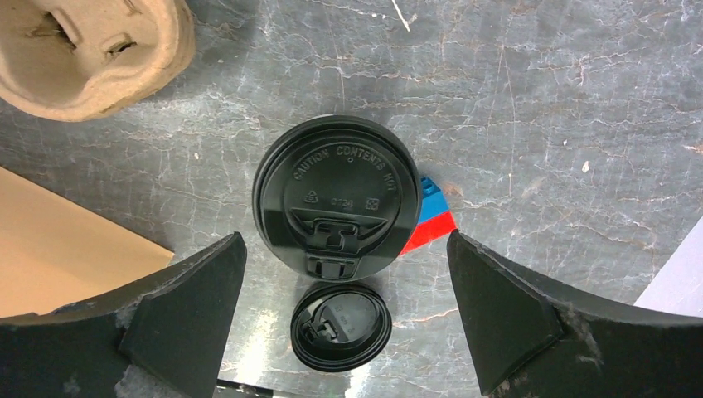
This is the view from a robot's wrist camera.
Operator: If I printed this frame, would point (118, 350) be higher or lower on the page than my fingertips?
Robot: In the frame, point (118, 350) appears lower than the fingertips.
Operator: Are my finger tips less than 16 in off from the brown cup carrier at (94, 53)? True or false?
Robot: True
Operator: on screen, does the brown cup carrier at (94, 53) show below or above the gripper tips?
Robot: In the image, the brown cup carrier at (94, 53) is above the gripper tips.
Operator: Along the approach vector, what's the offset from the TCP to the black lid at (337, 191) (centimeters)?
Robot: 3.5 cm ahead.
